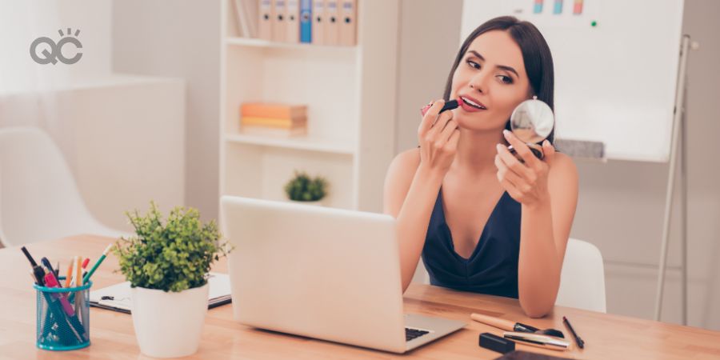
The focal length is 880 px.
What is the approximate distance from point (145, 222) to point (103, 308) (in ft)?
1.04

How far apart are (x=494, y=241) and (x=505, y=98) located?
30 cm

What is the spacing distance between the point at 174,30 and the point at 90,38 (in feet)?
1.52

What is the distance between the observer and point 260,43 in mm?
3588

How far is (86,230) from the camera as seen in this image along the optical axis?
2996mm

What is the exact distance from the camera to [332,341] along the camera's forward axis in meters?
1.37

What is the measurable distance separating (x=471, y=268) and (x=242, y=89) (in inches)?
84.6

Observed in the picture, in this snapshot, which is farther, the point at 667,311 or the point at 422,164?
the point at 667,311

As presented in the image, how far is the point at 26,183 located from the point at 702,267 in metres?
2.50

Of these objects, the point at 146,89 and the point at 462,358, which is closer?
the point at 462,358

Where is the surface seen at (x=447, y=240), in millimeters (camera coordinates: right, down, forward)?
(187, 129, 1876)

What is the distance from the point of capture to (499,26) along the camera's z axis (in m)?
1.83

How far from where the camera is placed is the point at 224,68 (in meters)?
3.68

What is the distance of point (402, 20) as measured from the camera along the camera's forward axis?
3641 mm

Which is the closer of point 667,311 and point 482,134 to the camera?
point 482,134

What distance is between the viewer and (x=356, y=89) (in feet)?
12.1

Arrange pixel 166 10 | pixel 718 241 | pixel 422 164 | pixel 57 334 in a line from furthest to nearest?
pixel 166 10, pixel 718 241, pixel 422 164, pixel 57 334

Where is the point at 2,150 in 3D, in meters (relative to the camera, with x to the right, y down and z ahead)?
(-1.21, -0.10, 2.96)

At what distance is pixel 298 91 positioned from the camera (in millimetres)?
3855

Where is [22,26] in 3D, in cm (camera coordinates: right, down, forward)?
(-129, -59, 337)

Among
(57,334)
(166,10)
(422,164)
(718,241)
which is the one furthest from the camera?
(166,10)

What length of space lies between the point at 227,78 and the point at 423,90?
0.82m

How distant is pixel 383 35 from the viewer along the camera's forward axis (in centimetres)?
354
